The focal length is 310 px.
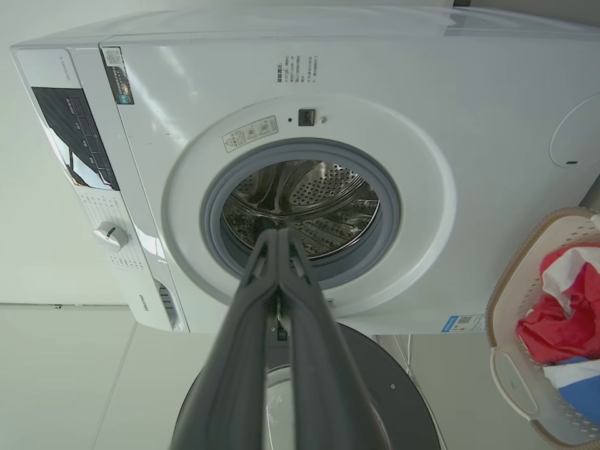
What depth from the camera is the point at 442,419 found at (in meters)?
1.04

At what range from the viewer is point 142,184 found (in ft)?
1.48

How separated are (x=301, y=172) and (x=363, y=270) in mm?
346

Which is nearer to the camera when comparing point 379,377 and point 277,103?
point 277,103

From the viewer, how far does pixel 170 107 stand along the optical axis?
0.38 metres

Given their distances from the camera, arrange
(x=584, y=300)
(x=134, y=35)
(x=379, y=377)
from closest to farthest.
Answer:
(x=134, y=35) → (x=584, y=300) → (x=379, y=377)

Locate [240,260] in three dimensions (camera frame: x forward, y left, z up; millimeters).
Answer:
(597, 117, -68)

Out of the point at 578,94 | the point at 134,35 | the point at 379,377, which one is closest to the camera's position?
the point at 134,35

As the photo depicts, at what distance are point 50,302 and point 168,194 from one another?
5.163 ft

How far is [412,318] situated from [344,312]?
0.490 feet

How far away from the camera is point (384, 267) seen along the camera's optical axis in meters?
0.61

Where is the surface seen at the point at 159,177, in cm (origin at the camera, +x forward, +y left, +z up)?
(44.4, 21.1, 7.1)

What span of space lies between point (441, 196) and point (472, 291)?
0.839 feet

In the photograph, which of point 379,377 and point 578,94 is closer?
point 578,94

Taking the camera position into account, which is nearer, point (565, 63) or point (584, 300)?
point (565, 63)

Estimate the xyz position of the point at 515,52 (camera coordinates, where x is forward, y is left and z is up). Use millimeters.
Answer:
(367, -248, 200)

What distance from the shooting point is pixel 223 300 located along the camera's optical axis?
0.63 metres

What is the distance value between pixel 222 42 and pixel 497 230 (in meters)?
0.51

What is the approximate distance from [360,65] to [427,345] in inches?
41.45

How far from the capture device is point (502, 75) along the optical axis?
38.2 centimetres

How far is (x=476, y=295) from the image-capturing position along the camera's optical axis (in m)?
0.66

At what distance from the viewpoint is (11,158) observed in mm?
968

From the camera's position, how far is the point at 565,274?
1.540 ft
